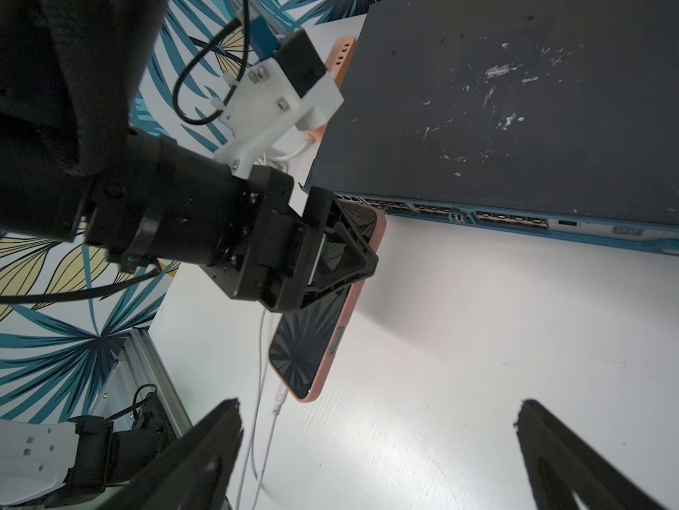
What's the distance from the claw tips to the phone?
(A) 24.8 cm
(B) 14.2 cm
(C) 43.3 cm
(D) 8.2 cm
-> B
